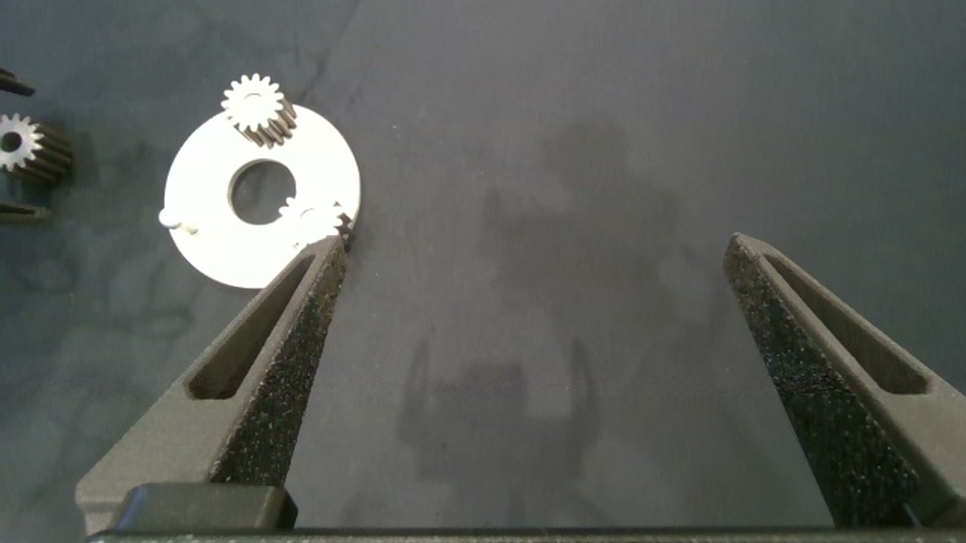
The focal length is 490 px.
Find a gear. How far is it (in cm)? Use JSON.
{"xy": [260, 110], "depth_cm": 33.0}
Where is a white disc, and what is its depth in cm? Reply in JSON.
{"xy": [239, 251], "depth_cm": 34.3}
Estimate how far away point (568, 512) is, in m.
0.32
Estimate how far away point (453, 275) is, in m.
0.34
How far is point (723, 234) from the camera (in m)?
0.35
